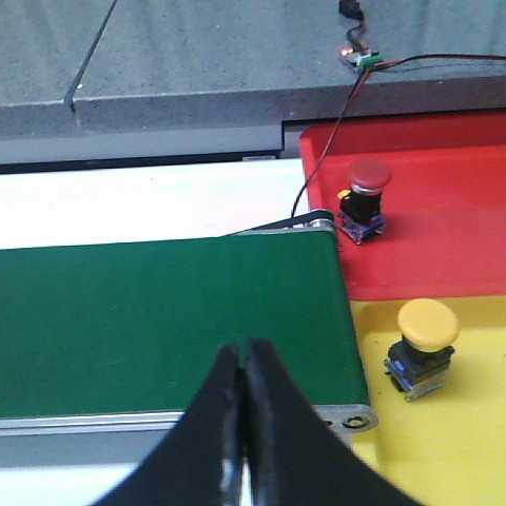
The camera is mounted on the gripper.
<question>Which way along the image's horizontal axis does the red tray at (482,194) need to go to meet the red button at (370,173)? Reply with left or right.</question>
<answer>Left</answer>
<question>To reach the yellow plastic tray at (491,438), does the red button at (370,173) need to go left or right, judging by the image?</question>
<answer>Right</answer>
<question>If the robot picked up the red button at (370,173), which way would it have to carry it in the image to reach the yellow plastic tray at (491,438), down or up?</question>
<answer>Down</answer>
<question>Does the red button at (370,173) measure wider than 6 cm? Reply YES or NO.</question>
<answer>NO</answer>
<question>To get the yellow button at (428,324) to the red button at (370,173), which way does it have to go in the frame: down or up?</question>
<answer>Up</answer>
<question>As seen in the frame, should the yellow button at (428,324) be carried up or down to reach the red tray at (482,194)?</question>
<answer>Up</answer>
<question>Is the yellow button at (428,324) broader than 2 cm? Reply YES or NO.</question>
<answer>YES</answer>
